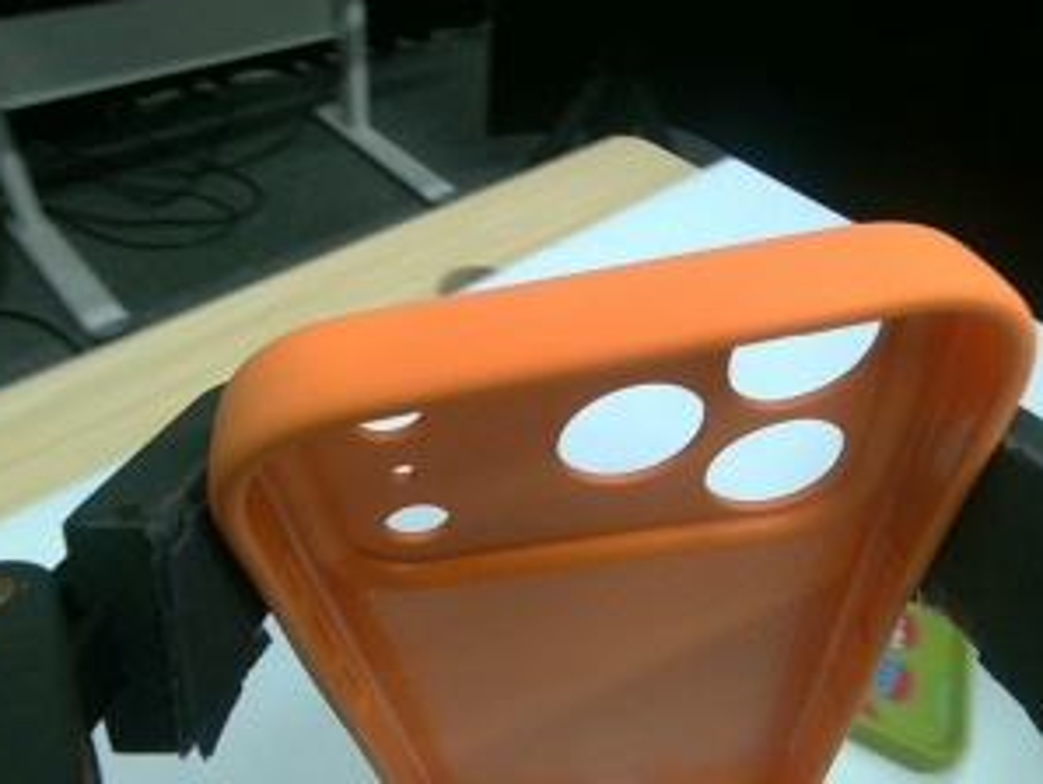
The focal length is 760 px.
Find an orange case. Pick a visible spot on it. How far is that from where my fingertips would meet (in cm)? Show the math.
Where the fingertips would meet: pixel (597, 407), depth ≈ 11.2 cm
Orange case: pixel (628, 628), depth ≈ 9.7 cm
Forward = object depth - fingertip depth = 9.7 - 11.2 = -1.5 cm
Right of the fingertips ≈ 0.2 cm
Down from the fingertips ≈ 2.7 cm
Total distance = √(forward² + right² + down²) = √((-1.5)² + 0.2² + 2.7²) = 3.1 cm
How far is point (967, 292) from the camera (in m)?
0.062
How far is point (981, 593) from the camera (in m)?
0.081
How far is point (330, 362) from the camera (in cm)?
6.4
